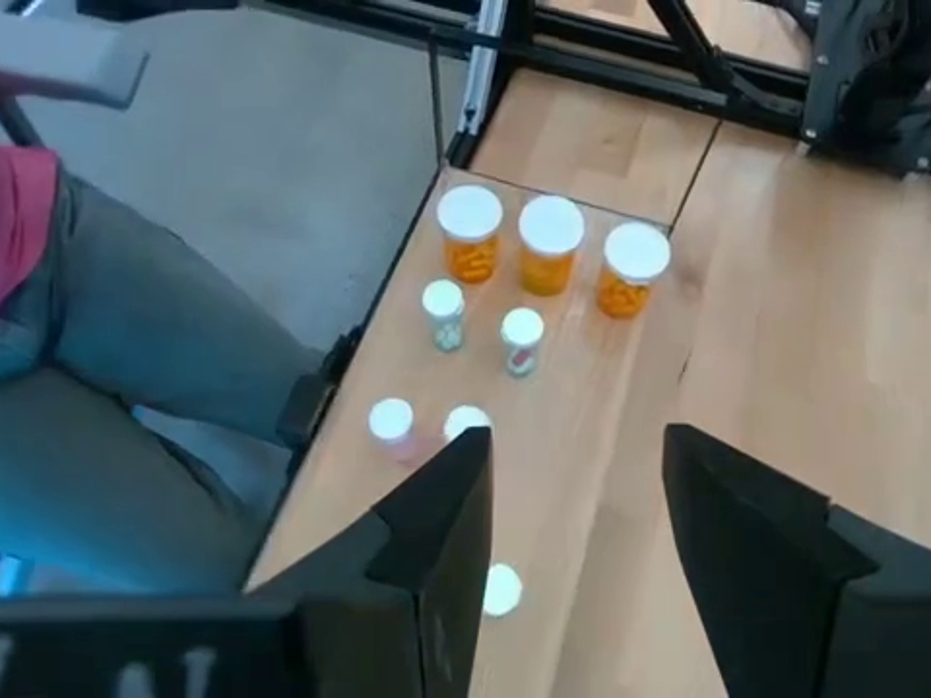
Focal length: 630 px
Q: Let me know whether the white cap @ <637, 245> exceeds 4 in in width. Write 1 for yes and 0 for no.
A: 0
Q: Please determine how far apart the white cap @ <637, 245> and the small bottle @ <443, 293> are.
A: 5.4 in.
